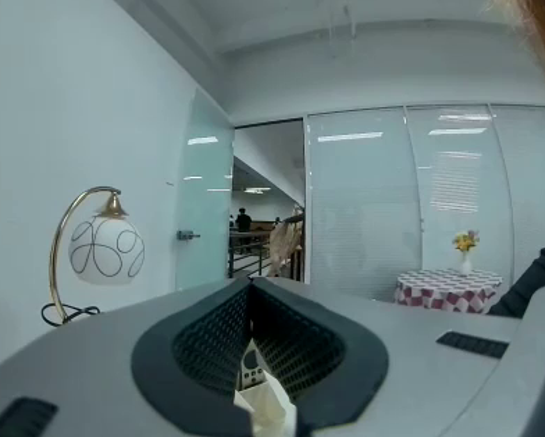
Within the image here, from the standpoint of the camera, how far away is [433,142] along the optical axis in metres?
1.752

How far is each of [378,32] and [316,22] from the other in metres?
0.860

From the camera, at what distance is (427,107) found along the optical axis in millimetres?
1752

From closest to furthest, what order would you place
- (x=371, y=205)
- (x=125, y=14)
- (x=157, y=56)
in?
(x=125, y=14), (x=157, y=56), (x=371, y=205)

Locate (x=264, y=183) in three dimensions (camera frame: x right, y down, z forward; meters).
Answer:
(-0.133, -0.636, 3.744)

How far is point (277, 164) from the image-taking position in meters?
3.599

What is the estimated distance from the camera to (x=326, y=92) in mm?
2054

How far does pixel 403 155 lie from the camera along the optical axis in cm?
183.6

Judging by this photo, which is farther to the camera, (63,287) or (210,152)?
(210,152)

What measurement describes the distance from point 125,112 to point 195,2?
1754 millimetres

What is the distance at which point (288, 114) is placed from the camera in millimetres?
2167

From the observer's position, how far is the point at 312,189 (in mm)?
2075

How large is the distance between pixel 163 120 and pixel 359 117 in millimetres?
1889

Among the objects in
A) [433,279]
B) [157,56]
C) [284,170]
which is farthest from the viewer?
[284,170]

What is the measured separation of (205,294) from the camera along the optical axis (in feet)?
0.281

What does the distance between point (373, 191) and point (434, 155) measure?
0.731m

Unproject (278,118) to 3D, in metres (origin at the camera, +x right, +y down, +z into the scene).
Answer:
(0.088, -1.118, 2.199)

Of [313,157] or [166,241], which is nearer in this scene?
[166,241]

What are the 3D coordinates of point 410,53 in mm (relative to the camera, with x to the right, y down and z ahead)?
(1668, -1784, 1748)

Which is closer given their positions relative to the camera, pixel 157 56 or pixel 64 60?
pixel 64 60

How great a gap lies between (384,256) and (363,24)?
2615 mm

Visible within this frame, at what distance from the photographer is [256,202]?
12.971 ft

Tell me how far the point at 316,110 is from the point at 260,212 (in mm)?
2234
